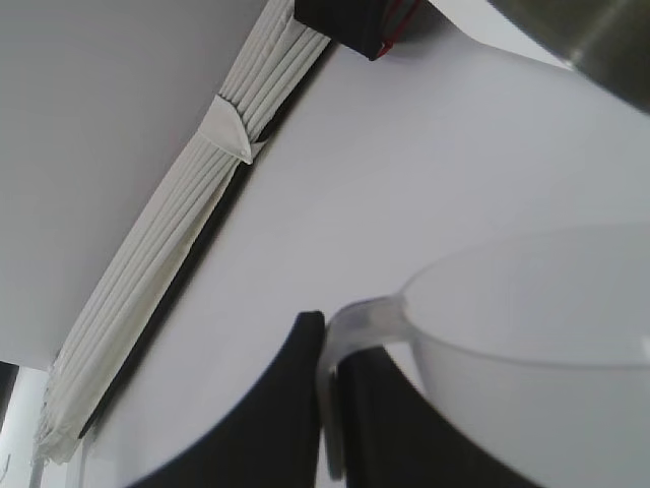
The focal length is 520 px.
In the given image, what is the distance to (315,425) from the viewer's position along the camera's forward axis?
82 millimetres

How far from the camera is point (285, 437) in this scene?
72 mm

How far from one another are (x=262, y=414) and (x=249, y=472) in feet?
0.052

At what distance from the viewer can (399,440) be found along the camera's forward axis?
72 mm

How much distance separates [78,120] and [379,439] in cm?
62.8

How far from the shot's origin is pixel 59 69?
57.9cm

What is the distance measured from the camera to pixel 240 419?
7.7 centimetres

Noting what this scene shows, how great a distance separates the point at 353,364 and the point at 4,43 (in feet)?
2.007

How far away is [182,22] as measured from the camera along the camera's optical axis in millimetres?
604

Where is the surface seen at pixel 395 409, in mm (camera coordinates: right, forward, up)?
(10, 81, -27)

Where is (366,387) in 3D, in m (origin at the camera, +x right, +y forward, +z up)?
(0.006, 0.087, -0.026)

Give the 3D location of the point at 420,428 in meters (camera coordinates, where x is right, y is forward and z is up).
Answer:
(0.013, 0.075, -0.028)

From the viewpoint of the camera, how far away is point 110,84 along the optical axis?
23.72 inches

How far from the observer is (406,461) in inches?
2.61

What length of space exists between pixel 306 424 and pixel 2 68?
62.3 centimetres

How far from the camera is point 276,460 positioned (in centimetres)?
6.6

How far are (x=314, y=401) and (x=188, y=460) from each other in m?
0.026
